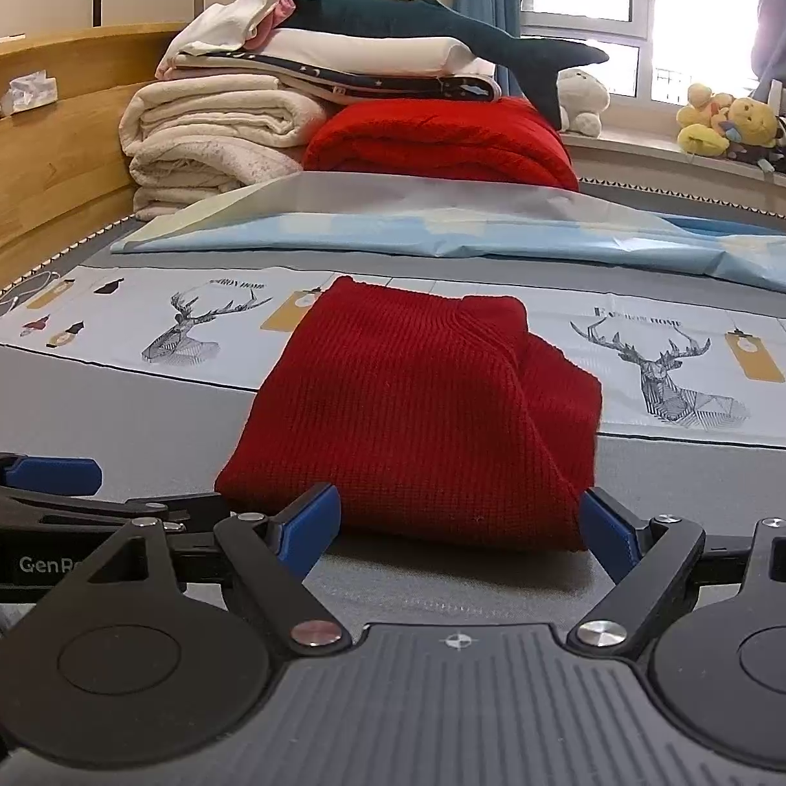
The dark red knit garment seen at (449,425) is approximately 27.5 centimeters in width.
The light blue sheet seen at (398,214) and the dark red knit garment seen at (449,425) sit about 71.4 centimeters from each other.
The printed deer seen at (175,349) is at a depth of 55.6 centimeters.
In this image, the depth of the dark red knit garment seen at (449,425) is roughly 32.8 centimeters.
